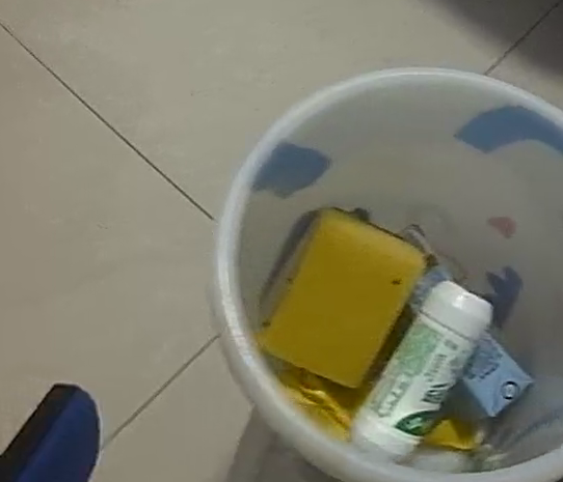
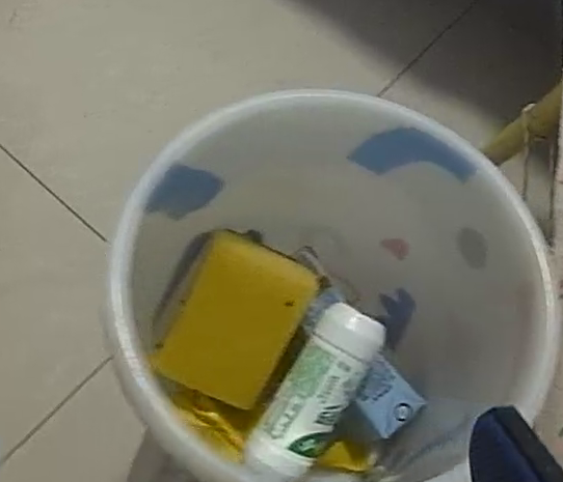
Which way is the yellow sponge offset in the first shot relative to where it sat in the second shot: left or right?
right
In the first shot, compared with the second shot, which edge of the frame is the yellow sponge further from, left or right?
left
